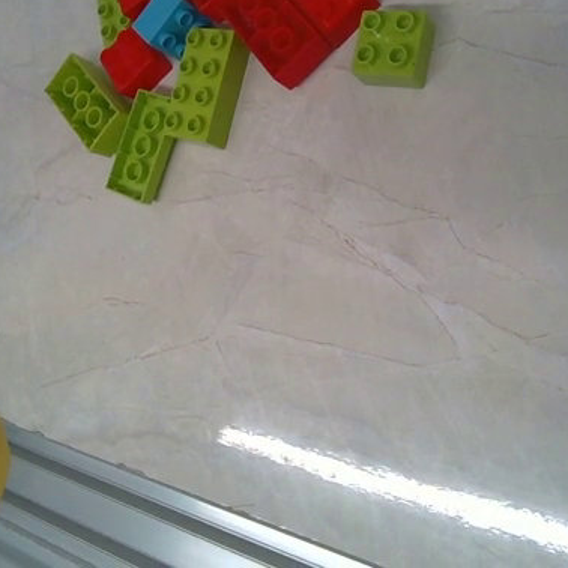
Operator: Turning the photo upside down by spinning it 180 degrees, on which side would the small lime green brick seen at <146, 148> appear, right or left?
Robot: right
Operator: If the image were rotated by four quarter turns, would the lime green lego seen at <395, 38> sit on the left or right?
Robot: right
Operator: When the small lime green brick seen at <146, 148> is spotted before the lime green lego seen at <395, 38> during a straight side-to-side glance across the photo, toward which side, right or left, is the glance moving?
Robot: right
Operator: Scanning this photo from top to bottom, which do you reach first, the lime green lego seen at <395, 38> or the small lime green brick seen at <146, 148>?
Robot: the lime green lego
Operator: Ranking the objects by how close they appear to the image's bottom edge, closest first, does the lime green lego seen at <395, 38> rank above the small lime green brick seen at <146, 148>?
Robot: no
